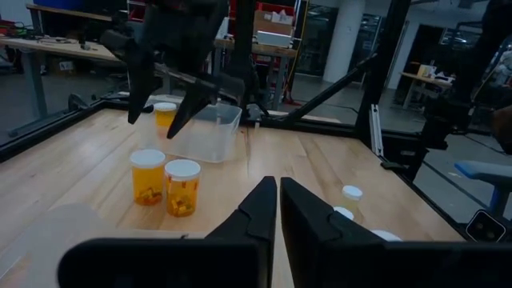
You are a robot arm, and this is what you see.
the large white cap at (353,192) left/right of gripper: Right
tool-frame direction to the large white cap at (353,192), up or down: Down
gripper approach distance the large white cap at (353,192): 22.0 cm
